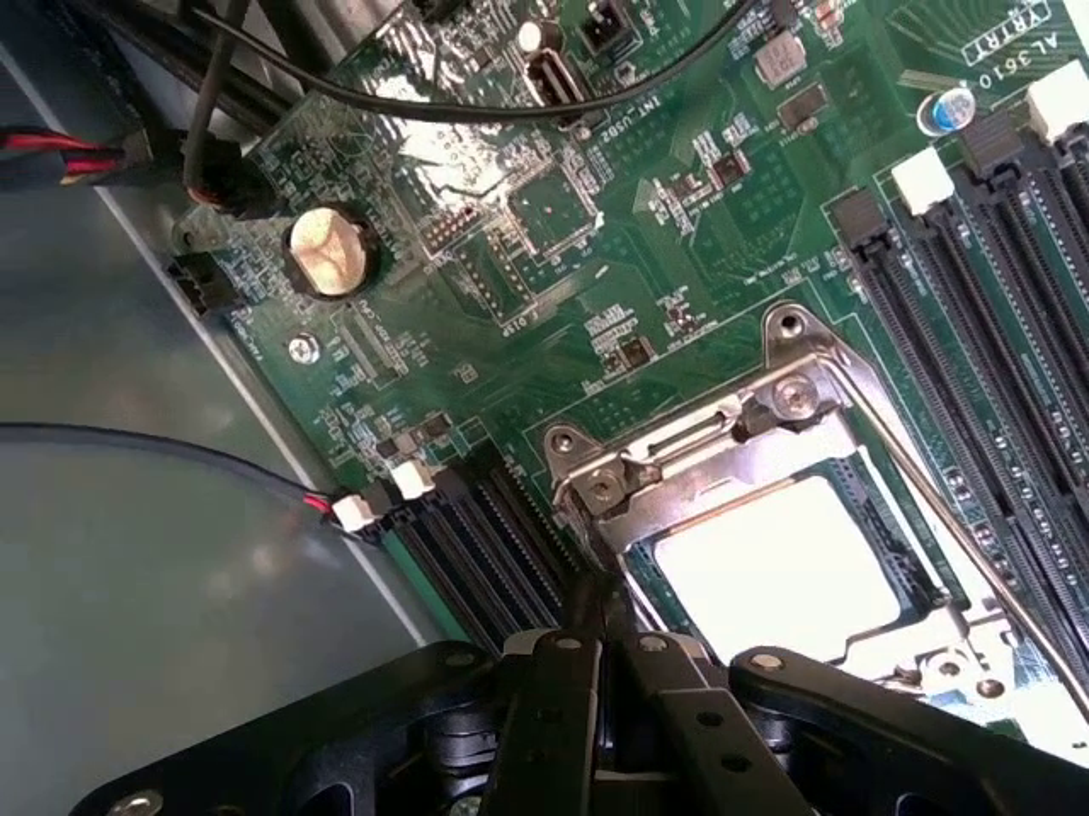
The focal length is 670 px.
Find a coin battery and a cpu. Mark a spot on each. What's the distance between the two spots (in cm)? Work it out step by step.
Coin battery: at (327, 243), depth: about 15.4 cm
Cpu: at (775, 570), depth: about 14.7 cm
Offset in the image plane: about 12.5 cm
Depth offset = 15.4 - 14.7 = 0.7 cm
Straight-line distance = sqrt(offset in the image plane^2 + depth offset^2) = sqrt(12.5^2 + 0.7^2) = 12.5 cm
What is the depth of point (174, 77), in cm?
16.0
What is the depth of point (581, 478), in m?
0.155
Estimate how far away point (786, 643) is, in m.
0.152
